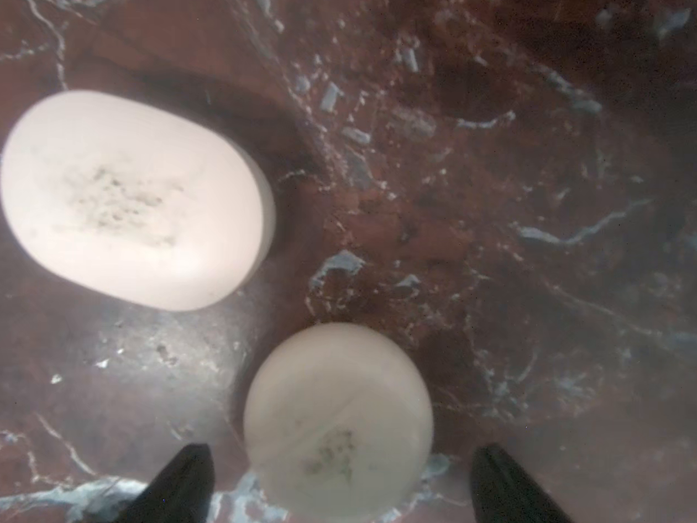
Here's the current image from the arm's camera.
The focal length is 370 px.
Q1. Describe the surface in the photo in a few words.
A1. Reddish-brown marble-look surface with pale veins

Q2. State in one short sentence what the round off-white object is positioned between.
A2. The round off-white object is between the two dark gripper fingers.

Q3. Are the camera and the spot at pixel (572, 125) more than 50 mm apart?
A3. yes

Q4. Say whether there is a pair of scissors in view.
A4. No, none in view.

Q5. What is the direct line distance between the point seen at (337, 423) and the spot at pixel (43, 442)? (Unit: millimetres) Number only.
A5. 96

